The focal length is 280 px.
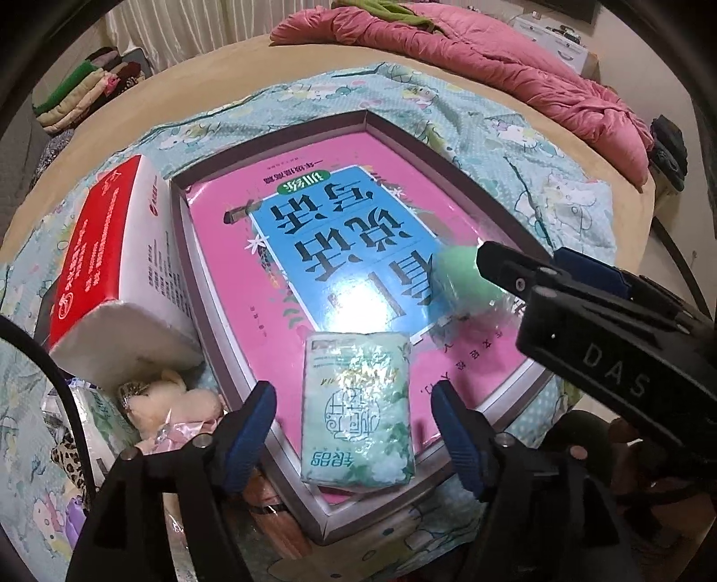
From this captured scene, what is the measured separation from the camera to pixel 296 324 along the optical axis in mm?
166

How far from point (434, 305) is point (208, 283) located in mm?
157

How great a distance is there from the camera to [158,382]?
0.429ft

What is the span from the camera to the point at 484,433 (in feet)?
0.255

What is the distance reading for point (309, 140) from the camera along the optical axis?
246 millimetres

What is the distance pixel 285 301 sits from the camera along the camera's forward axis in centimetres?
17.3

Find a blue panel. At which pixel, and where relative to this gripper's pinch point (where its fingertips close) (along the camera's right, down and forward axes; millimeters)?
(314, 233), offset (-30, -94, 65)

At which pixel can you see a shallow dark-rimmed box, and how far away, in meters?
(273, 146), 0.232 meters

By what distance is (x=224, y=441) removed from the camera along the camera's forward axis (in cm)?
7.4

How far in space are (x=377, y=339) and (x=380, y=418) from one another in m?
0.038

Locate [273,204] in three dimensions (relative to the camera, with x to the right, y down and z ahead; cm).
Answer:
(-6.9, -9.1, 21.0)

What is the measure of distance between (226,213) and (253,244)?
0.049m

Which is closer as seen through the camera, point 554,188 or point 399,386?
point 399,386

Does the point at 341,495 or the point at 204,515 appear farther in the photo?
the point at 341,495

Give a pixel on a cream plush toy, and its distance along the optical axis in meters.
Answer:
[166,403], 0.122 meters

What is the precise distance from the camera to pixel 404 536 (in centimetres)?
11.9

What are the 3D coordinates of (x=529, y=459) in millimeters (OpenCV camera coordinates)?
(53, 45, 63)

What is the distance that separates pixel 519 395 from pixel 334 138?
292 mm

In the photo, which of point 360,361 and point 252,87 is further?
point 252,87

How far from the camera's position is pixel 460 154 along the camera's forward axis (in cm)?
25.5
